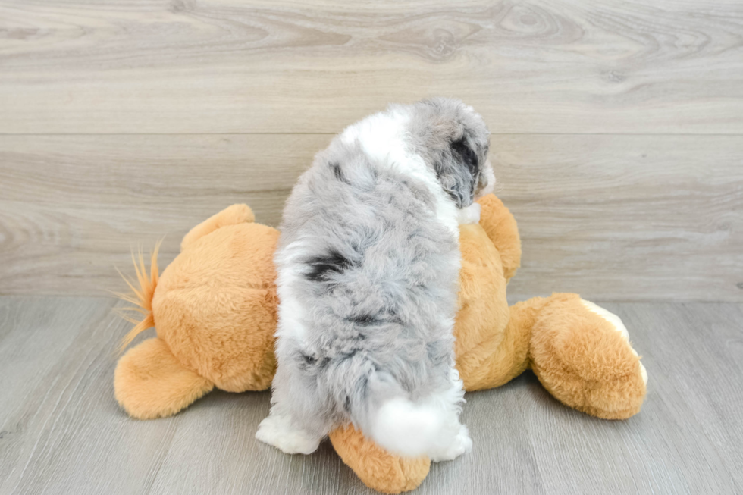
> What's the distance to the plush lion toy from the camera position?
Approximately 56.1cm
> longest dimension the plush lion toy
Approximately 43.0cm
